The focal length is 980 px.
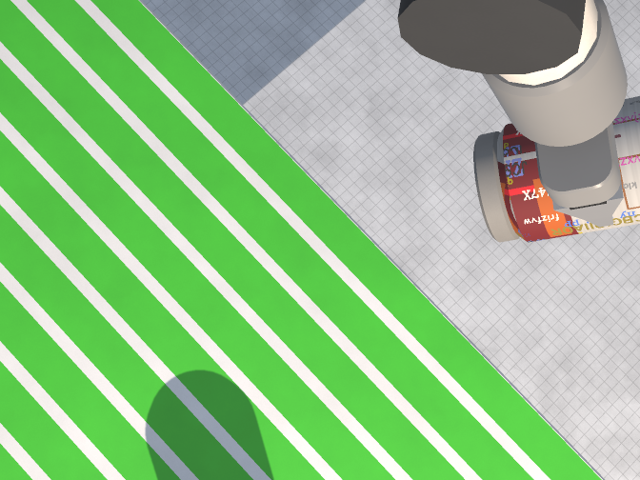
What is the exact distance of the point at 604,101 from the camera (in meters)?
0.46

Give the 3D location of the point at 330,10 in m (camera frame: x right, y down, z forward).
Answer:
(0.016, -0.345, 1.471)

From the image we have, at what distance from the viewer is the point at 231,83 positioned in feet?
4.70

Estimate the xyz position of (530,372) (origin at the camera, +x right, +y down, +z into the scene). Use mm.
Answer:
(296, 187, 1370)

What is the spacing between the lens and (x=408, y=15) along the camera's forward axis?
36.8cm

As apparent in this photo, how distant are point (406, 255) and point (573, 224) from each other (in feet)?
2.65

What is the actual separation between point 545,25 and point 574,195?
0.15 metres

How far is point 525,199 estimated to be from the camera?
58.5 cm

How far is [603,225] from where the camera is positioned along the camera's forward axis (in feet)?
1.89

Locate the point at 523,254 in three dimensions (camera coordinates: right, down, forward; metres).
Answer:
(0.293, 0.021, 1.408)

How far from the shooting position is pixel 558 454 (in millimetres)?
740

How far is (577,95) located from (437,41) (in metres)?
0.09

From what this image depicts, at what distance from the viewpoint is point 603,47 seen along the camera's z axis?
0.43 metres

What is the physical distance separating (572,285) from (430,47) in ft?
3.52

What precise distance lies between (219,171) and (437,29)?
1.363 ft

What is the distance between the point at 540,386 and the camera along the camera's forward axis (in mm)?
1367

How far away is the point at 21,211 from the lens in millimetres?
751

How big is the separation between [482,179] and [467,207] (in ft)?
2.72
